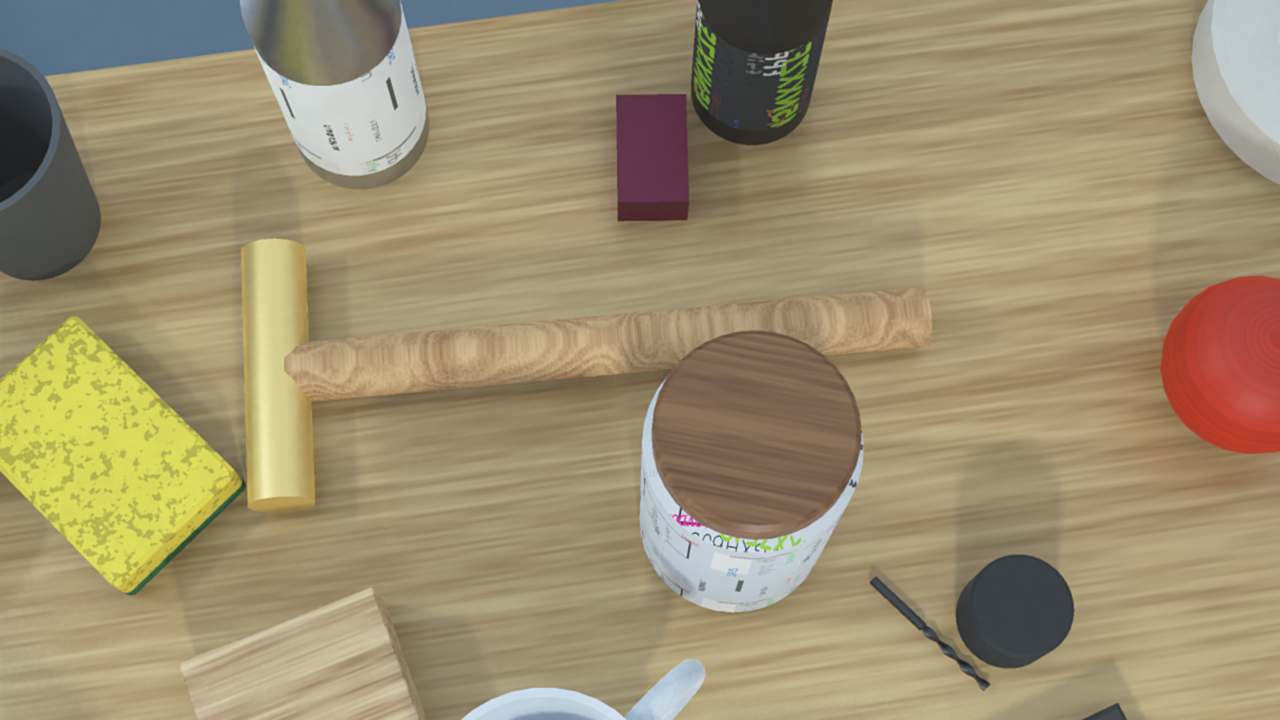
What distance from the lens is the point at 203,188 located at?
0.738 m

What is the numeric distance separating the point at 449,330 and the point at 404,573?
3.97 inches

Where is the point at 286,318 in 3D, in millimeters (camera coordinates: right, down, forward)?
(-145, -17, 694)

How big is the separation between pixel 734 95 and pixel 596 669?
24.2 cm

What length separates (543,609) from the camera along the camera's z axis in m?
0.682

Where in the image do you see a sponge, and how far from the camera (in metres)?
[107,457], 0.676 metres

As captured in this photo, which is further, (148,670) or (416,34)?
(416,34)

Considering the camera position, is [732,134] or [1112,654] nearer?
[1112,654]

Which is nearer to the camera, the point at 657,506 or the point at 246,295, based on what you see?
the point at 657,506

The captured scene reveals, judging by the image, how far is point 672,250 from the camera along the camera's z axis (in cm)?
73.1

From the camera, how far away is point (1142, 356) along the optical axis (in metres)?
0.717

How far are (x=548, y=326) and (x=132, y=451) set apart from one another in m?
0.174

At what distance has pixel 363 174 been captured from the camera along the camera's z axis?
0.724m

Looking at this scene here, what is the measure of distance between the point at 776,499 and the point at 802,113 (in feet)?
0.809

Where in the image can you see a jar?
(746,468)

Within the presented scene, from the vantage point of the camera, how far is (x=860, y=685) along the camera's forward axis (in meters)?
0.674

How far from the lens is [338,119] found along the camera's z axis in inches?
26.49

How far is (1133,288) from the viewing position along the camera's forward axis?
2.385 feet

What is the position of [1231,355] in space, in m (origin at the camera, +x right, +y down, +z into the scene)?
(0.228, -0.002, 0.653)
